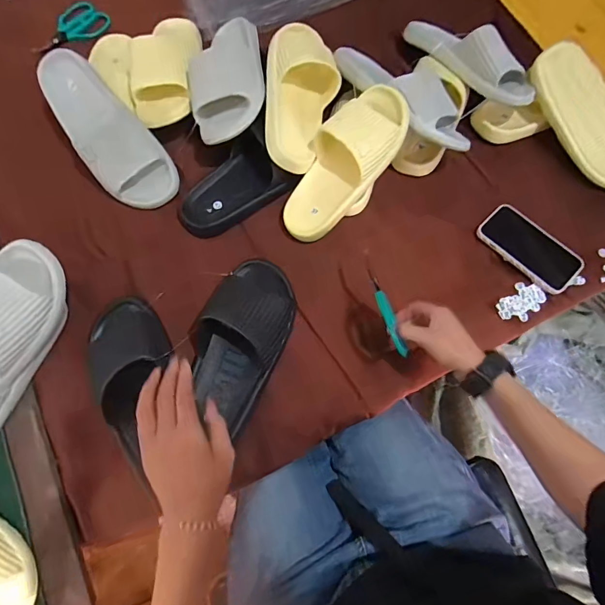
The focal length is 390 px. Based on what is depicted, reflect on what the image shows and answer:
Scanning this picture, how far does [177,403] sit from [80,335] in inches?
9.31

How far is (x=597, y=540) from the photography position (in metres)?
0.36

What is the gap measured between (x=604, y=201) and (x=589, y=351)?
414mm

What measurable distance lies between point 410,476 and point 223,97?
587 mm

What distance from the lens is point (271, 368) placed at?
51.4cm

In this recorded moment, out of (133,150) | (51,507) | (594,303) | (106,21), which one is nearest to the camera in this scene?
(51,507)

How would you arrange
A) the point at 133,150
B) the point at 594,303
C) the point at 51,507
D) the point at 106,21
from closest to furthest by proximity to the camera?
the point at 51,507 < the point at 133,150 < the point at 106,21 < the point at 594,303

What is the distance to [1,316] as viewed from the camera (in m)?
0.45

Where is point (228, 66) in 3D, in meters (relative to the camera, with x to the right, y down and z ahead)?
(-0.110, -0.351, 0.575)

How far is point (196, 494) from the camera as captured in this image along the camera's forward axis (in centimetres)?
36.0

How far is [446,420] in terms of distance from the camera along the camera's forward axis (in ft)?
2.62

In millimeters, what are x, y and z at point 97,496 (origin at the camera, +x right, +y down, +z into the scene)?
(-253, 239, 477)

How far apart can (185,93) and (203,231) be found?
22.4 centimetres

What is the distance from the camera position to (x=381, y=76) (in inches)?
23.70

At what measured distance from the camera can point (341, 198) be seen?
580mm

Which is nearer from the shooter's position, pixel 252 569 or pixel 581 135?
pixel 252 569

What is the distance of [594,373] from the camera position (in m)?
0.88

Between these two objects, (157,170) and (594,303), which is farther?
(594,303)

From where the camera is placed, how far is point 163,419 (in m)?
0.37

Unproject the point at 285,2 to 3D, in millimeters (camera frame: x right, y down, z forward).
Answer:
(-31, -561, 722)

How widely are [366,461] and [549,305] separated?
0.35 m

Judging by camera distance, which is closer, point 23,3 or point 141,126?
point 141,126

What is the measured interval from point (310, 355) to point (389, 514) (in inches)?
8.68
